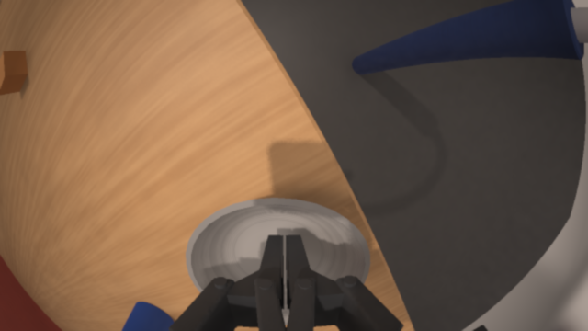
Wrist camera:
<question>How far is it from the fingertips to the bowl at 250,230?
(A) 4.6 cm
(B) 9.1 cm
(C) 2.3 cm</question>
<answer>C</answer>
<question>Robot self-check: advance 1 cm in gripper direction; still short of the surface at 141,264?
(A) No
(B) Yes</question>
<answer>B</answer>
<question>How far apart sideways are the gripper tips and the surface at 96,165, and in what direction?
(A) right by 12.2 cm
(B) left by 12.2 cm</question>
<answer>B</answer>
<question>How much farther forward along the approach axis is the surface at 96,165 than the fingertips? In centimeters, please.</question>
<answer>1.5 cm</answer>
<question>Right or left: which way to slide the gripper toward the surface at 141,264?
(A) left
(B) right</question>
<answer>A</answer>
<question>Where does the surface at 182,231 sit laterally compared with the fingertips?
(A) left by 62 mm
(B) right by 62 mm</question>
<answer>A</answer>
